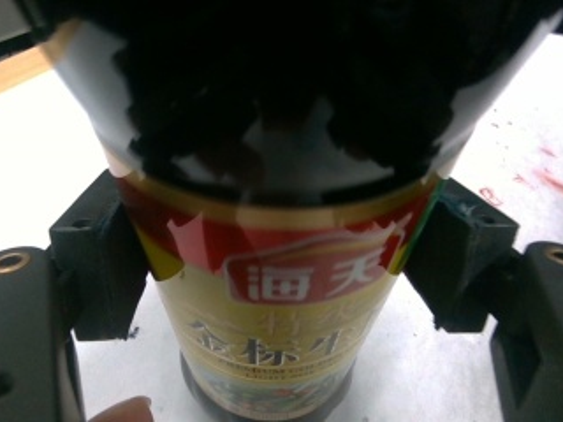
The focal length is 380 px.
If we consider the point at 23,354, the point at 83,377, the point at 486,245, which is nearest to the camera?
the point at 23,354

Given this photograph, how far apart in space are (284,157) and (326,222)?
0.053 feet

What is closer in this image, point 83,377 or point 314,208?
point 314,208

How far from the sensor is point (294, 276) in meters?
0.073

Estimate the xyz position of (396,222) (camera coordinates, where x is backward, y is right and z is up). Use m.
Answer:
(-0.072, 0.021, -0.002)

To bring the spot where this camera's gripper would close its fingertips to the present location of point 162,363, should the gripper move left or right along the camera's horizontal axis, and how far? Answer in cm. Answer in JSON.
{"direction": "left", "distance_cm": 5.6}

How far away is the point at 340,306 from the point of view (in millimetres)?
84

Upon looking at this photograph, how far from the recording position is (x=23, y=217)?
22.8cm

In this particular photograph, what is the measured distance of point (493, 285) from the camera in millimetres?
84

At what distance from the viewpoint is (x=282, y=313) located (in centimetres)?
8.1

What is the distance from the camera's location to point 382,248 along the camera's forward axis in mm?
76

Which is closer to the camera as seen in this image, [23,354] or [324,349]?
[23,354]

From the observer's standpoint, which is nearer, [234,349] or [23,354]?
[23,354]

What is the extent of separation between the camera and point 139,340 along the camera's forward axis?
0.194 m

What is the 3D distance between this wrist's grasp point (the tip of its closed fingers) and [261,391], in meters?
0.056

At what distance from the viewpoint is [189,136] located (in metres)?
0.053

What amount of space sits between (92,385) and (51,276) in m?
0.124

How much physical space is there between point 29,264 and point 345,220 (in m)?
0.060

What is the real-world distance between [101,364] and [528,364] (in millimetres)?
171

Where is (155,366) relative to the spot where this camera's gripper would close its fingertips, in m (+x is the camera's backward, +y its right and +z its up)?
(-0.079, -0.059, -0.083)

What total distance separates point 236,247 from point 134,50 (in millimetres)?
36

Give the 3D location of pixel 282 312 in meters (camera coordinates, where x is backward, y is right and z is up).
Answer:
(-0.081, 0.000, -0.021)

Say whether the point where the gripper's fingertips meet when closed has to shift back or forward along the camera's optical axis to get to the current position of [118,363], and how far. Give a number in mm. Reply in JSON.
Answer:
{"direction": "forward", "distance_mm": 71}

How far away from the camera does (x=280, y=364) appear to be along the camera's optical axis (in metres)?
0.097

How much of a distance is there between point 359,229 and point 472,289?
0.117 feet

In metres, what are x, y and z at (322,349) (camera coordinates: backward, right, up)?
(-0.096, 0.010, -0.034)

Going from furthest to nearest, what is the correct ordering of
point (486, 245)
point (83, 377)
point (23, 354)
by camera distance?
point (83, 377)
point (486, 245)
point (23, 354)
